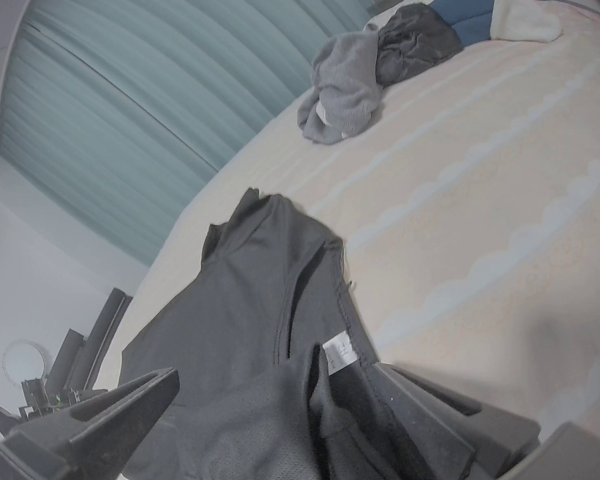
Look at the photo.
Prompt: What distance separates pixel (109,285) from the camera? Roughly is fine.
Response: That's 6ft.

Prompt: What distance separates pixel (165,134) from the camera? Roughly is fine.
Response: That's 4ft.

Prompt: What distance separates pixel (149,150) from the camera? Roughly is fine.
Response: That's 5ft.

Prompt: What distance separates pixel (76,206) from the camera? Roughly is fine.
Response: That's 5ft.

Prompt: What distance separates pixel (257,123) from the camera? Roughly is fine.
Response: That's 5ft.

Prompt: distance from pixel (76,206) to pixel (149,150)? Roughly is fine.
Response: approx 4ft

Prompt: Relative to the camera, is pixel (404,372) nearer than pixel (445,271)? (Y/N)
Response: Y

